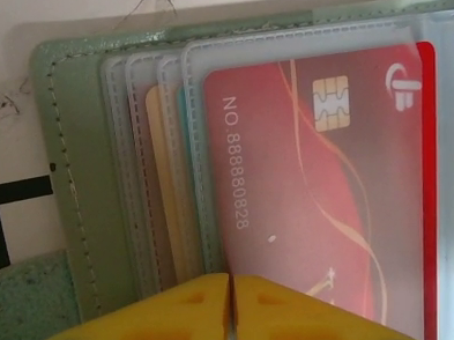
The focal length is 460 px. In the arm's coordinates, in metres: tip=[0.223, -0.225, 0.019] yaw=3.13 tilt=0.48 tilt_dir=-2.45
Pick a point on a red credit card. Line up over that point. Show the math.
Red credit card: at (315, 146)
Spot straight below the gripper: (213, 271)
Error right in the image ≈ 0.018 m
Error up in the image ≈ 0.030 m
Image right, in the arm's axes = (cos(yaw), sin(yaw)) = (cos(3.13), sin(3.13)) = (-1.000, 0.012)
Image up, in the arm's axes = (-sin(yaw), cos(yaw)) = (-0.012, -1.000)
Move = error right × image right + error up × image up = 0.018 × (-1.000, 0.012) + 0.030 × (-0.012, -1.000) = (-0.018, -0.030) m
New position = tip + move = (0.223, -0.225) + (-0.018, -0.030) = (0.205, -0.255) m
Distance to move = √((-0.018)² + (-0.030)²) = 0.035 m
Already lined up (within 0.02 m)? 0.035 ≥ 0.02, so no
